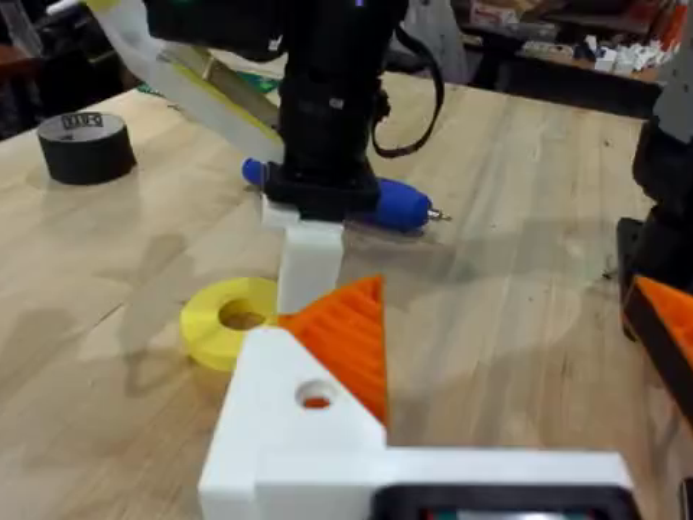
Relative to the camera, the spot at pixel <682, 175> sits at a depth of 370 millimeters.
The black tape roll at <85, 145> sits 558 millimeters from the camera.
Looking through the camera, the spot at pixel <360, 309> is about 170 millimeters away.
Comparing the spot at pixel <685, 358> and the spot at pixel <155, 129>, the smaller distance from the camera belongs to the spot at pixel <685, 358>.
